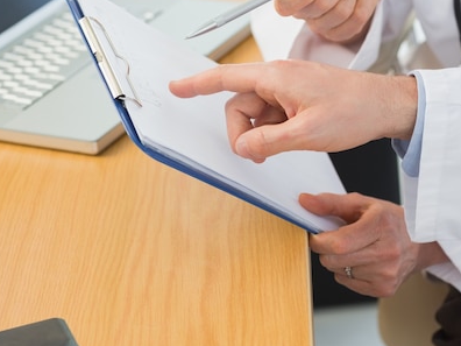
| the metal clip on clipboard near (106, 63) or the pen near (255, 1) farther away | The pen. |
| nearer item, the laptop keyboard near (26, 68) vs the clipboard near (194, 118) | The clipboard. |
